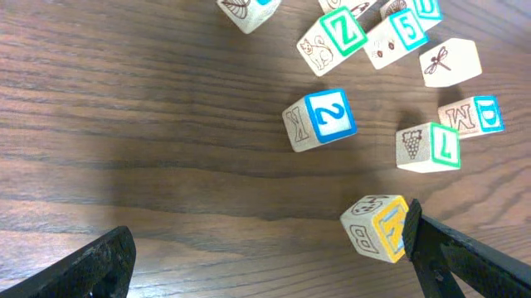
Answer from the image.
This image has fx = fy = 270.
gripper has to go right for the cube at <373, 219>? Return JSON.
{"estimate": true}
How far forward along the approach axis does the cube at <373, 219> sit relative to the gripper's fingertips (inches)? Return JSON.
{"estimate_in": 2.1}
